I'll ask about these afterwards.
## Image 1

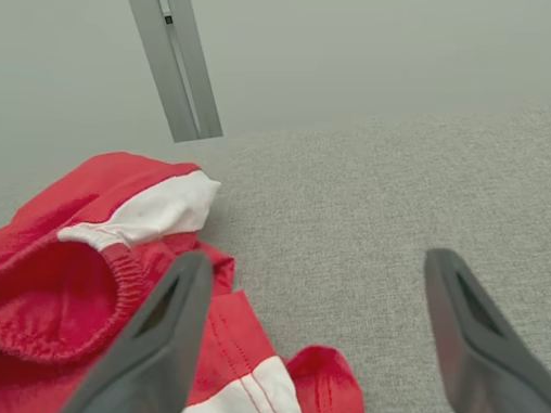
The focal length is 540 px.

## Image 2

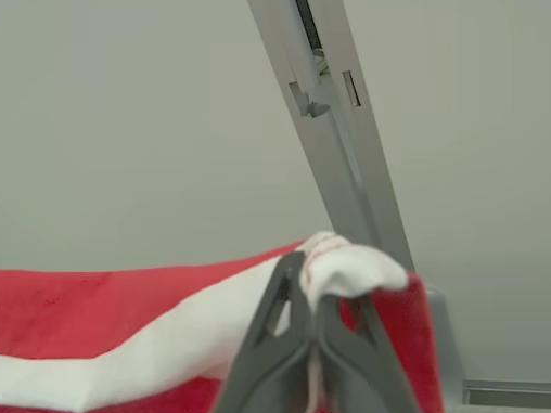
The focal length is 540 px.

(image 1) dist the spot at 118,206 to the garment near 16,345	77 millimetres
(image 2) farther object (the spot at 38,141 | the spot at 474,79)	the spot at 38,141
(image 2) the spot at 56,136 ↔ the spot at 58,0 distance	159 millimetres
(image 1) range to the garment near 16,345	205 millimetres
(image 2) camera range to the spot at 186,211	629 millimetres
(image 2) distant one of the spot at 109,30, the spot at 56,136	the spot at 56,136
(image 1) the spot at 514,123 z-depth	404 millimetres
